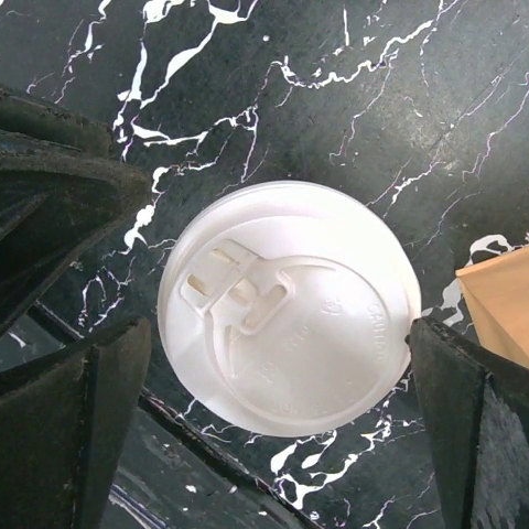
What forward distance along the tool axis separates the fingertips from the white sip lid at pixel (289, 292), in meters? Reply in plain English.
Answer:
Only counting the approach direction, the white sip lid at pixel (289, 292) is forward of the fingertip plane by 0.007 meters.
